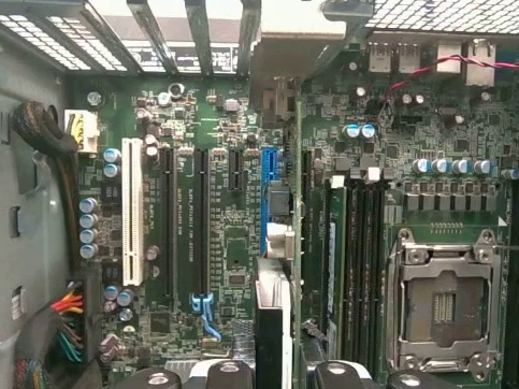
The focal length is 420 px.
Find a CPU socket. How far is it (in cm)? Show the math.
Location: (444, 291)
Edge pixels: (442, 371), (444, 246)
Apparent size = √((444 − 442)² + (371 − 246)²) = 125 px
Real size ≈ 8.2 cm
Distance = focal length × real size ÷ apparent size = 420 × 8.2 ÷ 125 = 27.6 cm
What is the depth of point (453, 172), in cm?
26.8
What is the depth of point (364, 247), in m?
0.27
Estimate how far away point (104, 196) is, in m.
0.25
